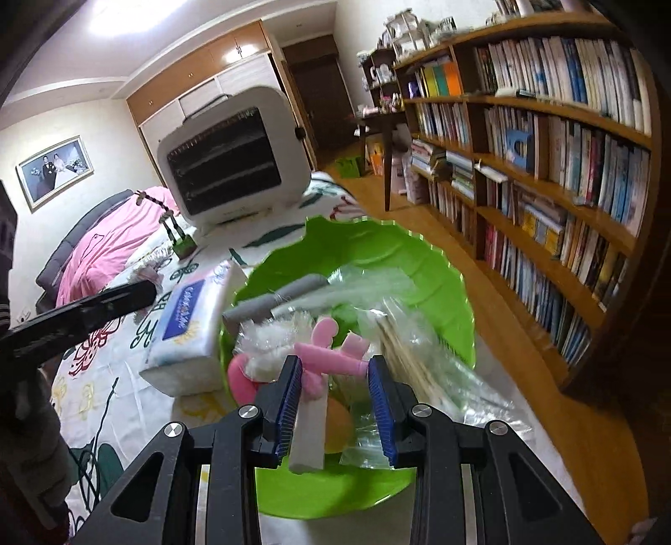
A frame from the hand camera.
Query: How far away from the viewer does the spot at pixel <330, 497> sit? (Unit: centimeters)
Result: Around 10 centimeters.
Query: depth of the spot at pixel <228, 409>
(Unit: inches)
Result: Approximately 7 inches.
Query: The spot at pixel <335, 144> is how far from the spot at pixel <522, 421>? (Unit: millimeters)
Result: Approximately 4965 millimeters.
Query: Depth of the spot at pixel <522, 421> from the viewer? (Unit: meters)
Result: Around 0.11 meters.
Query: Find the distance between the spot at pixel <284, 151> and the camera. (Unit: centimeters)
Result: Its depth is about 37 centimeters.
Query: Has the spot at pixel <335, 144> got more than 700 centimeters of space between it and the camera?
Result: No.
